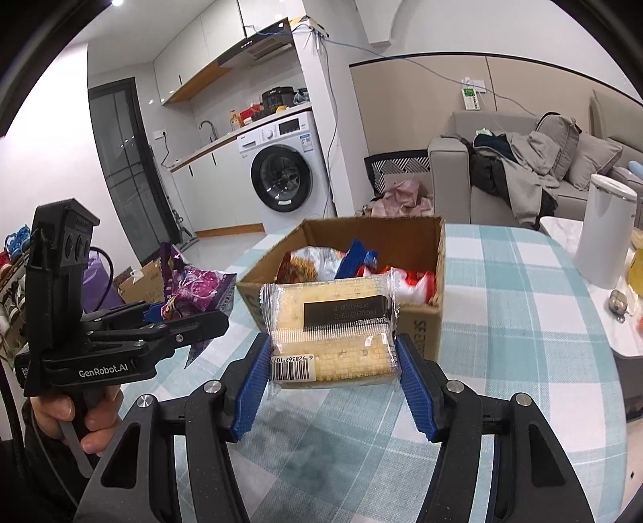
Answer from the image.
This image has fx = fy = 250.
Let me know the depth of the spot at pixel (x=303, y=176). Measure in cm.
146.9 centimeters
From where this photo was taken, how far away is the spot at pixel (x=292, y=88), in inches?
61.2 inches
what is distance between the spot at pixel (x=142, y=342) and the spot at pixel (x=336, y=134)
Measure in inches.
59.1 inches
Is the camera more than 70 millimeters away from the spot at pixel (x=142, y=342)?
yes
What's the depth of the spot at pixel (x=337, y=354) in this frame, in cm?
10.8 centimeters
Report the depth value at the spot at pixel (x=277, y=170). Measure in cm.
165.1 centimeters
